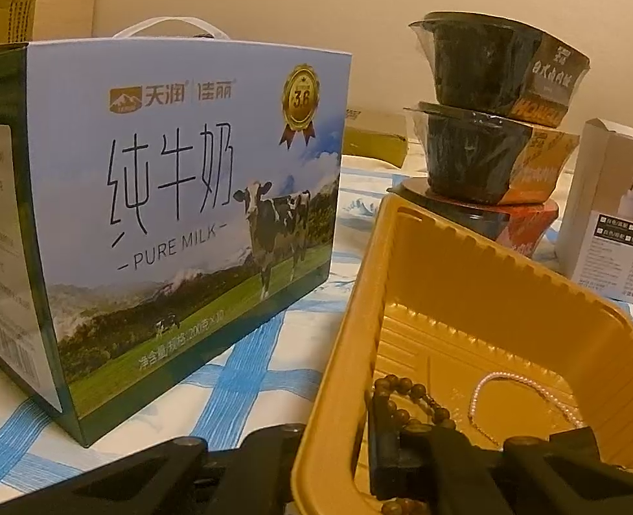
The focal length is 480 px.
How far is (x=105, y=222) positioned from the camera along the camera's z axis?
213mm

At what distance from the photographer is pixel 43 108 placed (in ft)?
0.547

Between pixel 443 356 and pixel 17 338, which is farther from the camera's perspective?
pixel 443 356

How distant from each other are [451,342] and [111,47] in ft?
0.890

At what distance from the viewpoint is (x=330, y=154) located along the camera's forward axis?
1.250 ft

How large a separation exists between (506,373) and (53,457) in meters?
0.285

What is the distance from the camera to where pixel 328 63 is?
341 mm

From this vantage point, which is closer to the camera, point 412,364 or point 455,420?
point 455,420

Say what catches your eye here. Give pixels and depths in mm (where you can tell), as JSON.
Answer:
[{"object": "small white box", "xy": [631, 220], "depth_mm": 435}, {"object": "thin pearl chain", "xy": [508, 389]}, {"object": "brown bead bracelet", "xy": [411, 395]}, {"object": "pale blue milk carton", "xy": [164, 227], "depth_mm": 248}]

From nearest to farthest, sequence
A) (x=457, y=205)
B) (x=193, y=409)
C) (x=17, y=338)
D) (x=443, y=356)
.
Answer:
(x=17, y=338) < (x=193, y=409) < (x=443, y=356) < (x=457, y=205)

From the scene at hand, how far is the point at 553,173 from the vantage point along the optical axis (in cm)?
47.0

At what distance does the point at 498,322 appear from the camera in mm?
327

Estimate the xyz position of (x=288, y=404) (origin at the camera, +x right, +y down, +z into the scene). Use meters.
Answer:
(-0.017, 0.087, 0.280)

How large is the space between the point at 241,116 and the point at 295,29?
3.373 ft

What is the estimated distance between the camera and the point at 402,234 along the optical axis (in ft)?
1.043

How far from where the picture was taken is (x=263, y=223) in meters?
0.326

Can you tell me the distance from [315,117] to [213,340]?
6.87 inches

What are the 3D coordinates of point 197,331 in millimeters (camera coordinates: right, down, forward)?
(-75, 45, 294)
